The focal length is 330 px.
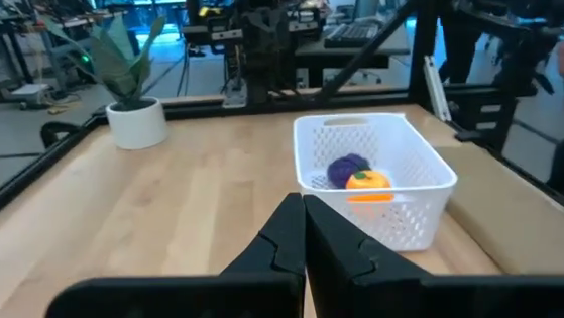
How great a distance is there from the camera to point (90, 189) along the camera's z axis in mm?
480

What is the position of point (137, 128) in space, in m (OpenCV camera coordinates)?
(-0.261, -0.055, 0.583)

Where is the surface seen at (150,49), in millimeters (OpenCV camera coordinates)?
(-231, -192, 566)

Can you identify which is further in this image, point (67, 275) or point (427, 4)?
point (427, 4)

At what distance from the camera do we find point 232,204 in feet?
1.421

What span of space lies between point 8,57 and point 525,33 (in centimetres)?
442.6

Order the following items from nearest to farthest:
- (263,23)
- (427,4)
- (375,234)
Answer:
(375,234) → (263,23) → (427,4)

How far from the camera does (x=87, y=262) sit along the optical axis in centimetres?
34.6

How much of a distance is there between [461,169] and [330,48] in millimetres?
682

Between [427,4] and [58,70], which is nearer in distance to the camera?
[427,4]

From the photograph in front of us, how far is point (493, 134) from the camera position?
80.0 cm

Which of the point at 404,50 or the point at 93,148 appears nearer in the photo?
the point at 93,148

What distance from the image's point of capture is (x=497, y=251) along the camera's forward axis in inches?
12.53

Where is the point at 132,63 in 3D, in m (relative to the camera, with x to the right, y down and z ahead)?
(-0.255, -0.164, 0.548)

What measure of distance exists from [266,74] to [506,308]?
0.706 m

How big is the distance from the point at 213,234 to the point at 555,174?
795 millimetres

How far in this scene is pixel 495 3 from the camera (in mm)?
792

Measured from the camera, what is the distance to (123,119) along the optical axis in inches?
22.52

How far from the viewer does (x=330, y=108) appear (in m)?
0.757

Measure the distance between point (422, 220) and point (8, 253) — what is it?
0.449 metres

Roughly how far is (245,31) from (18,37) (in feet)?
13.351

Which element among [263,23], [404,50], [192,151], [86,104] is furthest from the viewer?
[86,104]

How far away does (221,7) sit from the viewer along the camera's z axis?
52.4cm
